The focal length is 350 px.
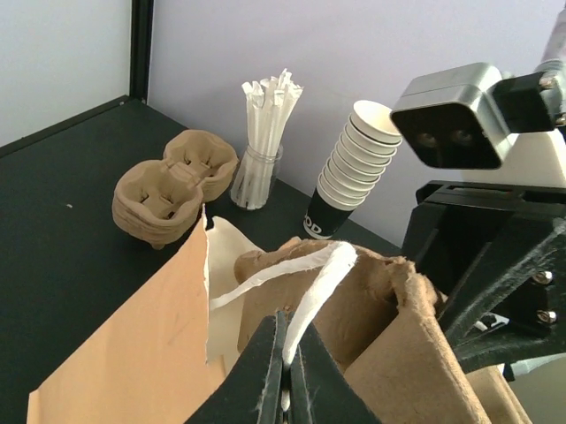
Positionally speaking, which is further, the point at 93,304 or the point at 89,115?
the point at 89,115

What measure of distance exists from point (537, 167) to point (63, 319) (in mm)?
484

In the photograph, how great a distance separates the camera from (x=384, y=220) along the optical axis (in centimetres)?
75.6

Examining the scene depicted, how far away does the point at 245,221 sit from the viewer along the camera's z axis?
2.031 feet

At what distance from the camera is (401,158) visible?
2.174 ft

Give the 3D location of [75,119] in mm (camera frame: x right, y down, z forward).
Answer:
(-403, -183, 663)

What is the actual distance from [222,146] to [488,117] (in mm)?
495

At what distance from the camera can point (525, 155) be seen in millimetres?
158

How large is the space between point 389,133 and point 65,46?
0.56 metres

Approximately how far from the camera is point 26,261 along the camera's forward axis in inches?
17.50

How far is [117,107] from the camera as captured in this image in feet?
2.38

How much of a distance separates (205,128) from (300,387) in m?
0.80

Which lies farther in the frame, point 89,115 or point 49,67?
point 89,115

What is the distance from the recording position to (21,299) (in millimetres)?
413

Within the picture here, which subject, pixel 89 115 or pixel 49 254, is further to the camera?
pixel 89 115

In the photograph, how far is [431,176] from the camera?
65.9 centimetres

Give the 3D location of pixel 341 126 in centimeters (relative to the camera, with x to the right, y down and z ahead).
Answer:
(11.1, -17.0, 67.3)

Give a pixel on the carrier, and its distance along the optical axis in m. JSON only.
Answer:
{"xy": [371, 310], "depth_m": 0.143}
